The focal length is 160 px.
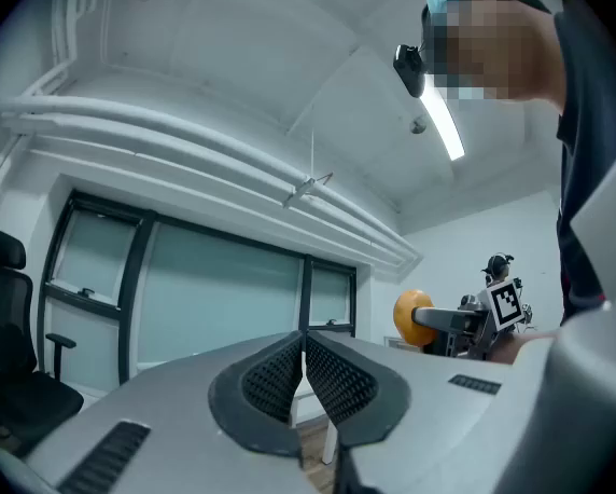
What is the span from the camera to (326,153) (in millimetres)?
2196

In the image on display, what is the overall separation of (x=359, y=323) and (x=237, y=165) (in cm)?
239.1

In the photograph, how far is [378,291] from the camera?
2.310m

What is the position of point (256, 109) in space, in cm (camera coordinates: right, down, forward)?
(-61.2, -169.1, 160.0)

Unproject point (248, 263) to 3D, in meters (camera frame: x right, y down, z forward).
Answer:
(-0.627, 0.174, 1.634)

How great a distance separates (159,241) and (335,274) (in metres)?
2.145

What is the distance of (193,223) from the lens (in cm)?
134.0

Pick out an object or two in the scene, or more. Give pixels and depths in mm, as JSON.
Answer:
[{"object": "potato", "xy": [404, 319], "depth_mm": 209}]

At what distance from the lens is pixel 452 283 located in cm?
202.7

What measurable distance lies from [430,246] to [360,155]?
6.339 ft

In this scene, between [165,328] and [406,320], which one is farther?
[165,328]

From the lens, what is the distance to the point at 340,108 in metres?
1.630

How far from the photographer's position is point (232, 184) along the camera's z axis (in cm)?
123.6

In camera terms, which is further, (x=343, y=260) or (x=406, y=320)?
(x=343, y=260)

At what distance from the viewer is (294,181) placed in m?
1.127

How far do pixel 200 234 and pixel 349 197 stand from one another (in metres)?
1.928

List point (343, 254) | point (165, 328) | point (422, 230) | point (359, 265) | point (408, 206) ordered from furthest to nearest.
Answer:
1. point (408, 206)
2. point (422, 230)
3. point (359, 265)
4. point (343, 254)
5. point (165, 328)

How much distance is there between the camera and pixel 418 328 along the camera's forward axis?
19.1 centimetres
